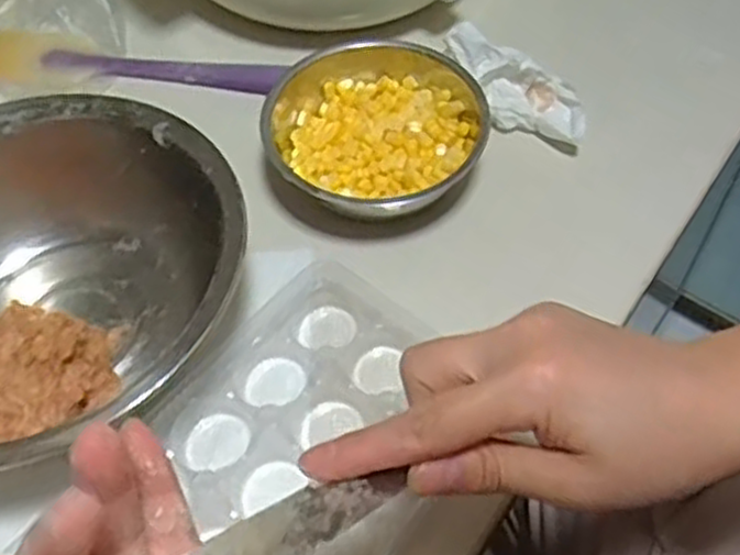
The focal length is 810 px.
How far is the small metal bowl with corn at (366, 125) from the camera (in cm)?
53.3
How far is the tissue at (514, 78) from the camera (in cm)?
57.1
